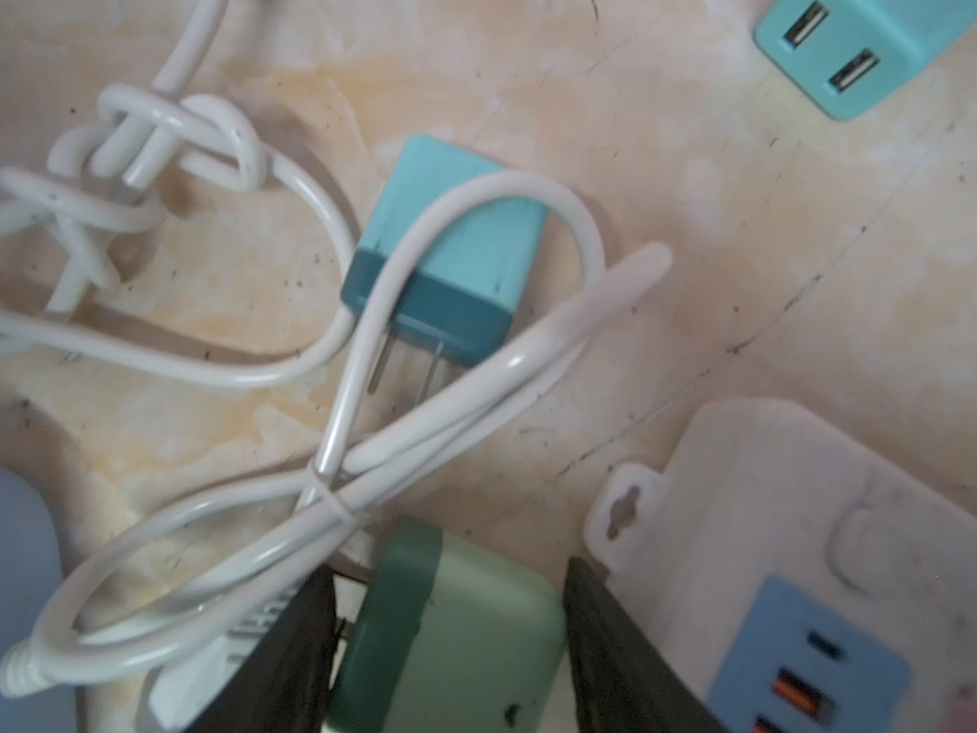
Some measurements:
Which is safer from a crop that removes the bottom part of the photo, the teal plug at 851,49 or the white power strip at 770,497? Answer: the teal plug
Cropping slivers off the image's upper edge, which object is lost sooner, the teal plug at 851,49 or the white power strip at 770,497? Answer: the teal plug
